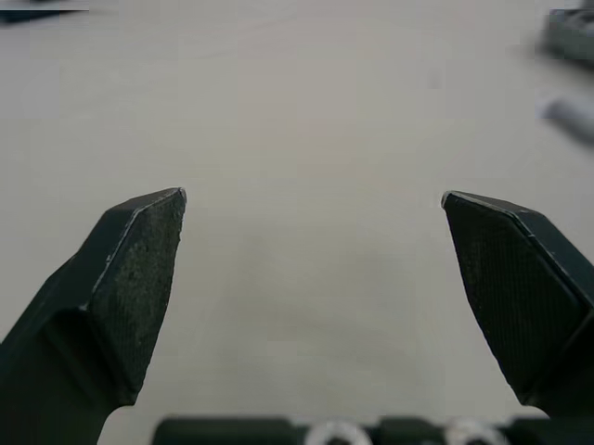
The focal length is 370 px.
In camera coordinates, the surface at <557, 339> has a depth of 0.059 m.
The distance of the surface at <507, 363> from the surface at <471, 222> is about 0.031 m.
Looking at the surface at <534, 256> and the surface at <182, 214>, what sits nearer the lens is the surface at <534, 256>.
